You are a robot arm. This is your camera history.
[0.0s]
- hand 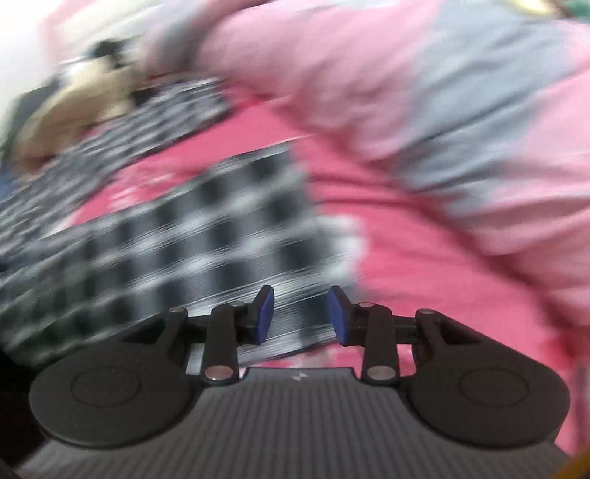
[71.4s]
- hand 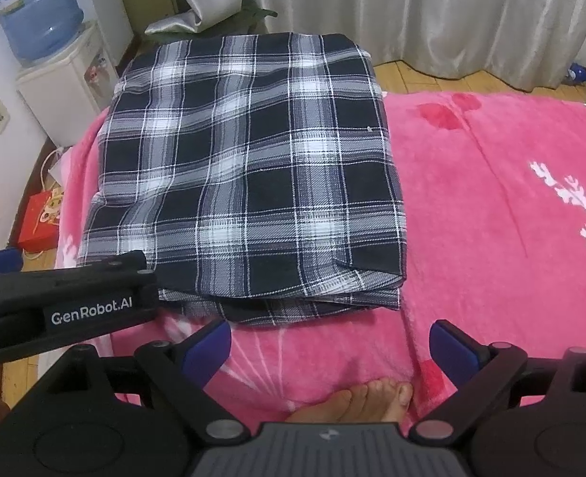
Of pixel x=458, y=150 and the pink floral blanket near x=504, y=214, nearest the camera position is the pink floral blanket near x=504, y=214.
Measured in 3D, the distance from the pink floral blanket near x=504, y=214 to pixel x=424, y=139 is 10.3 centimetres.
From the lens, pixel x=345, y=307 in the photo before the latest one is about 10.7 centimetres away.
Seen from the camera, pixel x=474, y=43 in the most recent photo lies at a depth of 100.8 centimetres.
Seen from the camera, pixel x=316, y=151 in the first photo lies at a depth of 33.1 centimetres.
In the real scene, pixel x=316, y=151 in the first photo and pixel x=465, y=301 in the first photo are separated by 24.3 centimetres, point to point.
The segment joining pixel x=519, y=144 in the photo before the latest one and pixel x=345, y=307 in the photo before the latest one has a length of 18.9 centimetres.
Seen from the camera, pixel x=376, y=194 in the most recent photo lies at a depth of 18.5 centimetres.
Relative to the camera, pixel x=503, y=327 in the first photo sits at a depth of 18.4 centimetres.
